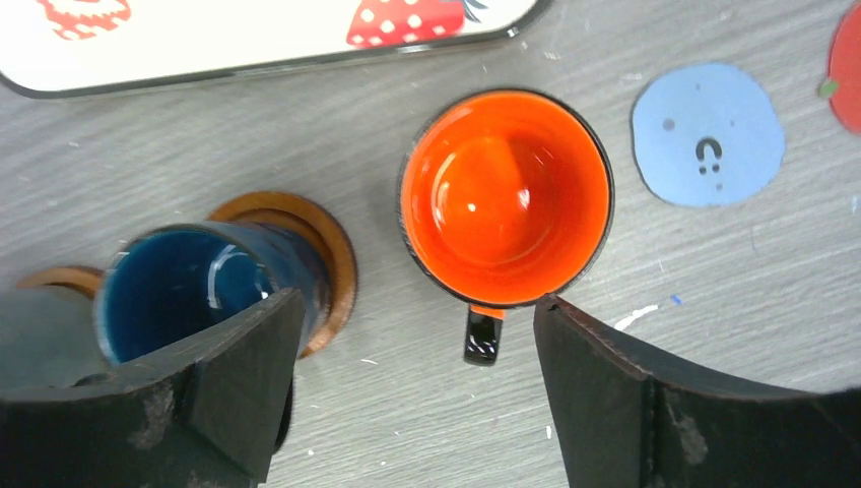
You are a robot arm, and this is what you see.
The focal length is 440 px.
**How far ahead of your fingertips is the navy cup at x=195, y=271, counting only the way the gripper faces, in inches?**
About 2.7 inches, forward only.

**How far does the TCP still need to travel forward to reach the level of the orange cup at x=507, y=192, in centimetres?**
10.9 centimetres more.

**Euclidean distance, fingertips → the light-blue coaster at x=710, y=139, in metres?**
Approximately 0.217 metres.

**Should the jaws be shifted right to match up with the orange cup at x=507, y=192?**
Yes

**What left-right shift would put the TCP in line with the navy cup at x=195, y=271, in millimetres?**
For the navy cup at x=195, y=271: 128 millimetres to the left.

